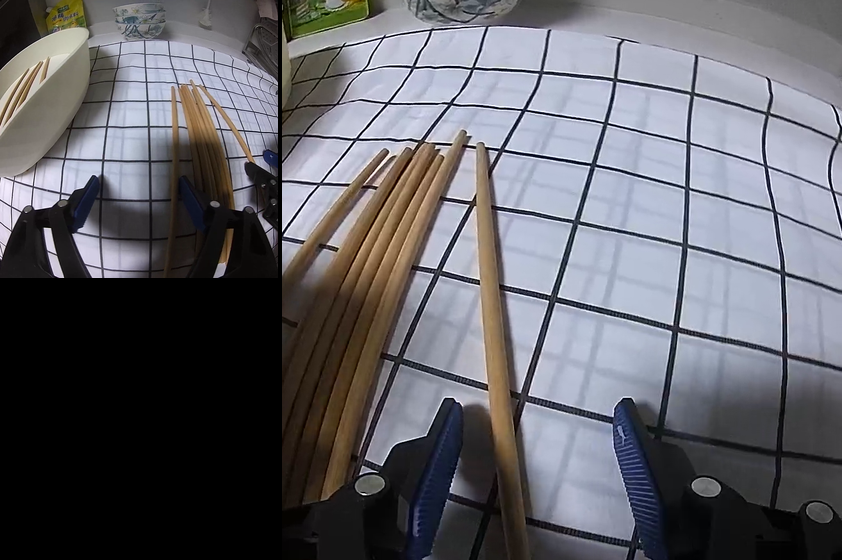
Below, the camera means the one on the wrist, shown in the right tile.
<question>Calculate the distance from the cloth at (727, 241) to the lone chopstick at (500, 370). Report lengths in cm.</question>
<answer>11.2 centimetres</answer>
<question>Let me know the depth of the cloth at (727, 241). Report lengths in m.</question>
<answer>0.165 metres</answer>
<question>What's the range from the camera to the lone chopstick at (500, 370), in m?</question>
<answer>0.128 metres</answer>
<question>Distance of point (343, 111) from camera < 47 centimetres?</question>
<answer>Yes</answer>
